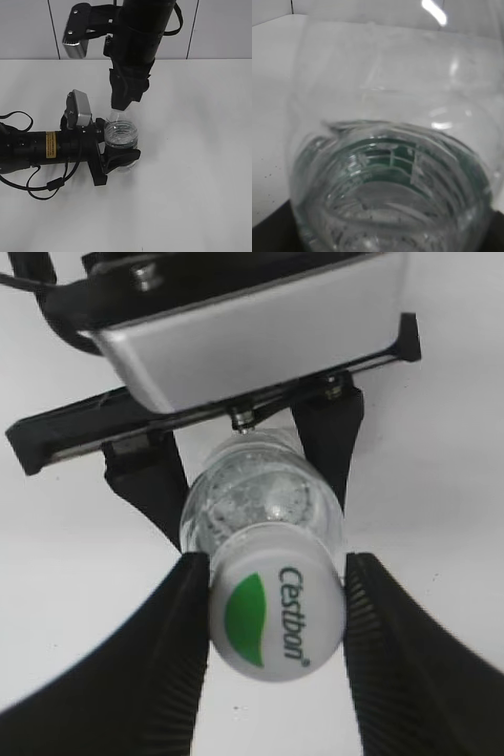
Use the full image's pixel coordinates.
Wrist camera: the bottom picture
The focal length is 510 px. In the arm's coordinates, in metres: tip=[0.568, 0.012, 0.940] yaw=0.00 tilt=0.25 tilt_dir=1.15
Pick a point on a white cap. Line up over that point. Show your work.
White cap: at (276, 614)
Going straight down, the gripper lands at: (278, 593)
Error right in the picture ~ -0.002 m
Error up in the picture ~ 0.000 m
Picture right, in the arm's axes = (cos(yaw), sin(yaw)) = (cos(0.00), sin(0.00)) = (1.000, 0.000)
Picture up, in the arm's axes = (-sin(yaw), cos(yaw)) = (0.000, 1.000)
Move = error right * picture right + error up * picture up = -0.002 * (1.000, 0.000) + 0.000 * (0.000, 1.000) = (-0.002, 0.000) m
Target = tip + move = (0.568, 0.012) + (-0.002, 0.000) = (0.566, 0.012) m
Distance to move = sqrt((-0.002)**2 + 0.000**2) = 0.002 m
Lined up to begin with (within 0.02 m)? 0.002 < 0.02, so yes
